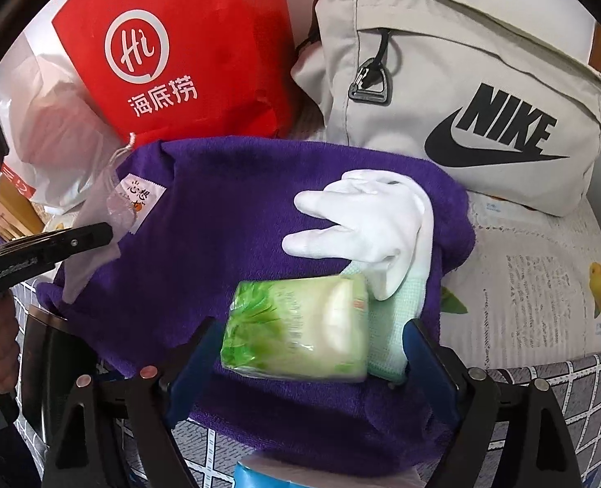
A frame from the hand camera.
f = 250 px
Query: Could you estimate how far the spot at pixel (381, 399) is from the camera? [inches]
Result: 4.5 inches
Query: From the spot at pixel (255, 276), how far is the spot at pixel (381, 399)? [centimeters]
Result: 11.5 centimeters
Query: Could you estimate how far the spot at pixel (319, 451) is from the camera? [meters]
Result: 0.091 meters
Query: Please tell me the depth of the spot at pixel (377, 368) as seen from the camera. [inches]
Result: 4.5 inches
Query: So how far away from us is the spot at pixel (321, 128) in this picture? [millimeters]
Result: 261 millimeters
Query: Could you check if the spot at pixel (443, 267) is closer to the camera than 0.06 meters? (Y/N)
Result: N
